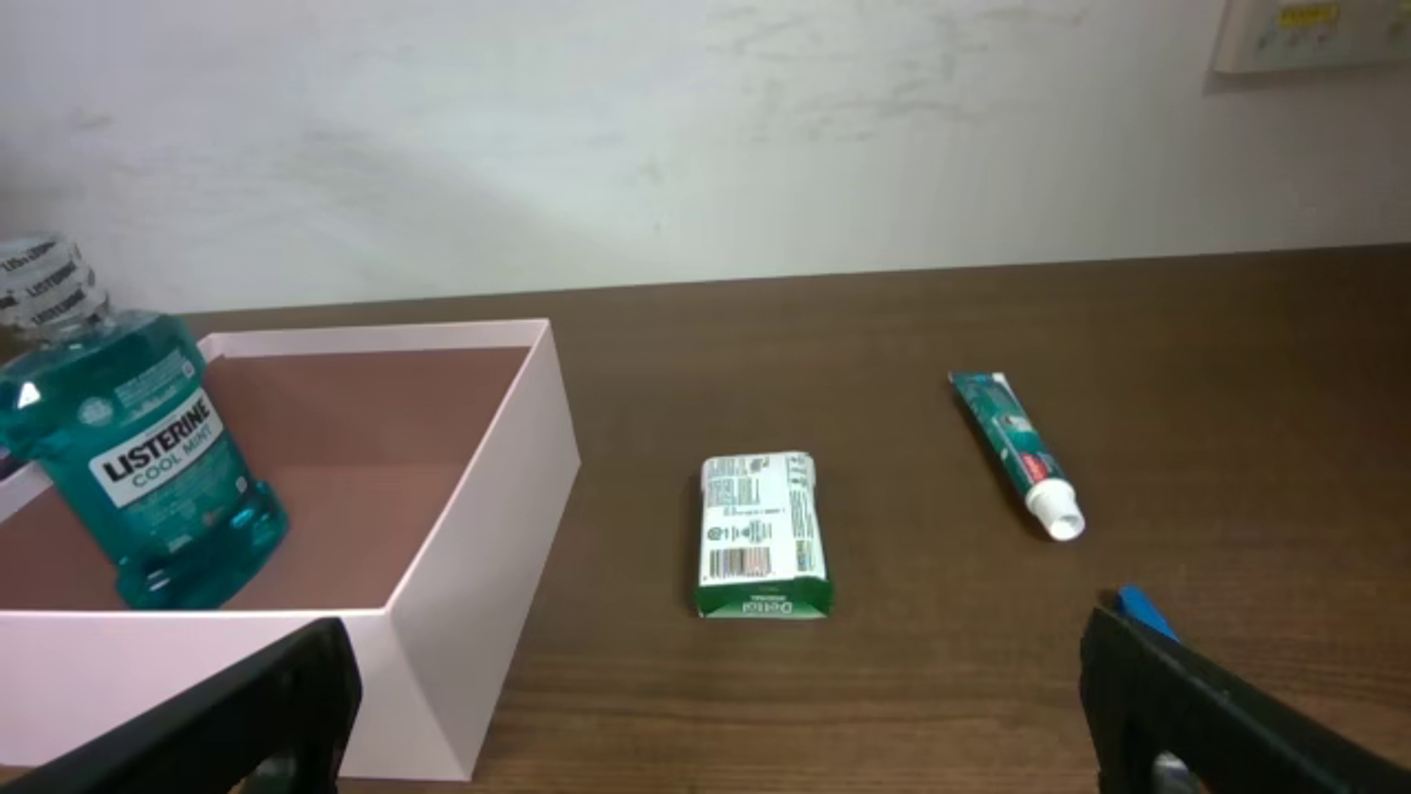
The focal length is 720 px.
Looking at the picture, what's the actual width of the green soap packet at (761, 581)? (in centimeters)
Probably around 5.1 cm.
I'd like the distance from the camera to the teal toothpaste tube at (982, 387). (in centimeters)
The depth is 42.0 cm.
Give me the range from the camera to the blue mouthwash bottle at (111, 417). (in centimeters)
I'd estimate 29.0 cm.
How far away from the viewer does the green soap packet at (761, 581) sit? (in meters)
Close to 0.291 m.
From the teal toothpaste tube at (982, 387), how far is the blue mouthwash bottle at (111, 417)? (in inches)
Looks like 16.8 in.
